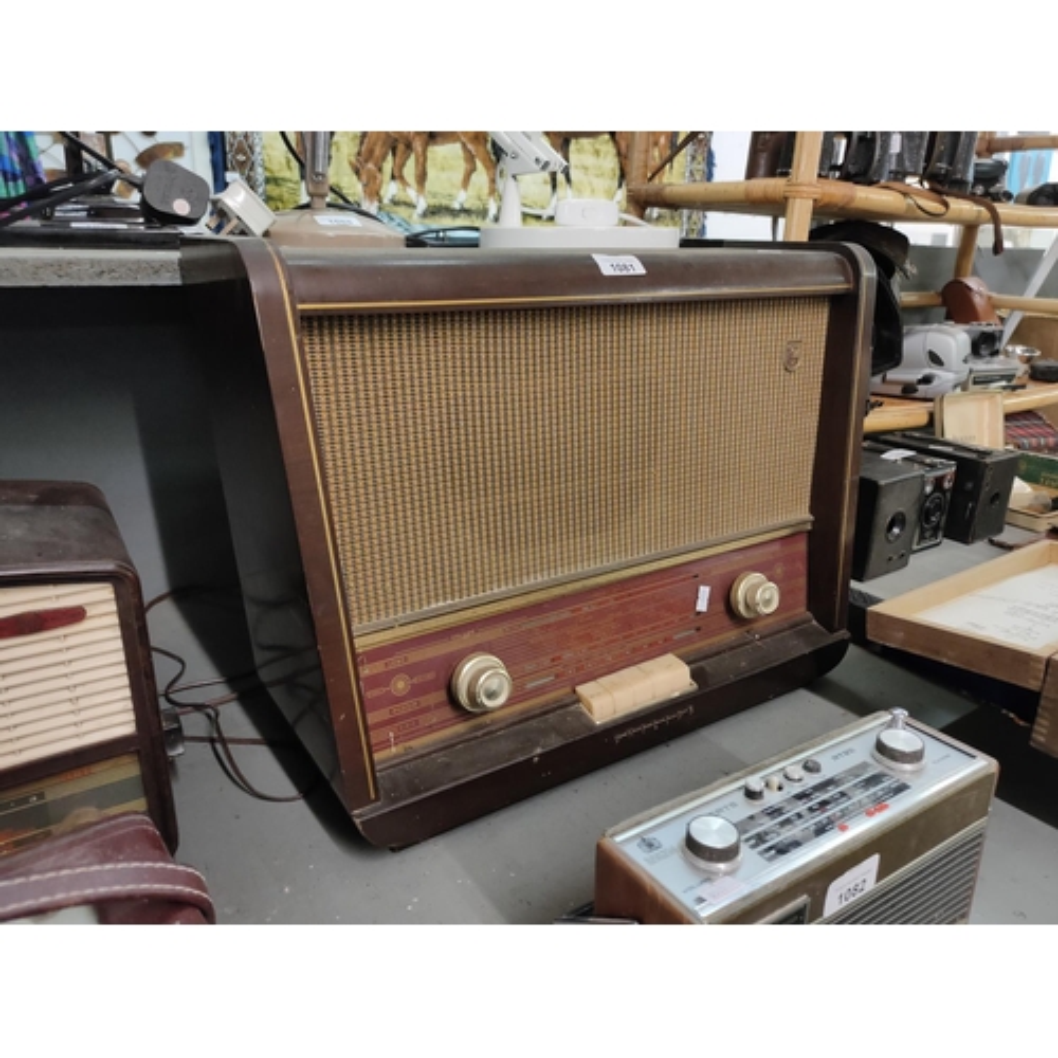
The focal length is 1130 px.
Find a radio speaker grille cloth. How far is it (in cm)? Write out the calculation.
Location: (555, 441)
Endpoints: (326, 475), (817, 398)
Apparent size = √((817 - 326)² + (475 - 398)²) = 497 px
Real size ≈ 40.3 cm
Distance from the camera = focal length × real size / apparent size = 1130 × 40.3 / 497 = 91.6 cm
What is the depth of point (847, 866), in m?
0.731
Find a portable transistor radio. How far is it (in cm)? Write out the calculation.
Location: (811, 836)
Endpoints: (595, 879), (993, 794)
Apparent size = √((993 - 595)² + (879 - 794)²) = 407 px
Real size ≈ 27.2 cm
Distance from the camera = focal length × real size / apparent size = 1130 × 27.2 / 407 = 75.5 cm
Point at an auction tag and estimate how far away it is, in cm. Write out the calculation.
Location: (851, 885)
Endpoints: (824, 913), (877, 862)
Apparent size = √((877 - 824)² + (913 - 862)²) = 74 px
Real size ≈ 4.8 cm
Distance from the camera = focal length × real size / apparent size = 1130 × 4.8 / 74 = 73.3 cm
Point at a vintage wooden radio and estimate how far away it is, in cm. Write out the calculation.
Location: (534, 500)
Endpoints: (242, 551), (858, 443)
Apparent size = √((858 - 242)² + (551 - 443)²) = 625 px
Real size ≈ 50.9 cm
Distance from the camera = focal length × real size / apparent size = 1130 × 50.9 / 625 = 92.0 cm
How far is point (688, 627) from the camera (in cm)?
105.5
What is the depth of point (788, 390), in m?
1.059
